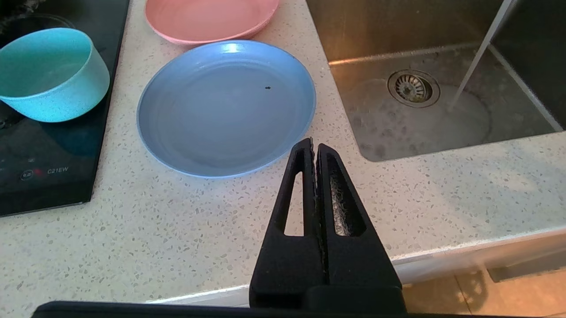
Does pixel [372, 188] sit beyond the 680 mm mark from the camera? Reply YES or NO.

NO.

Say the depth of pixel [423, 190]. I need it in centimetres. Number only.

29.3

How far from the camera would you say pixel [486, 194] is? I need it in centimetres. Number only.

28.8

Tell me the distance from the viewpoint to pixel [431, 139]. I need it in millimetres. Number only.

588

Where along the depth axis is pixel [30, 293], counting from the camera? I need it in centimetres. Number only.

25.6

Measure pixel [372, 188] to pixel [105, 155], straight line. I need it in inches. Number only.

11.7

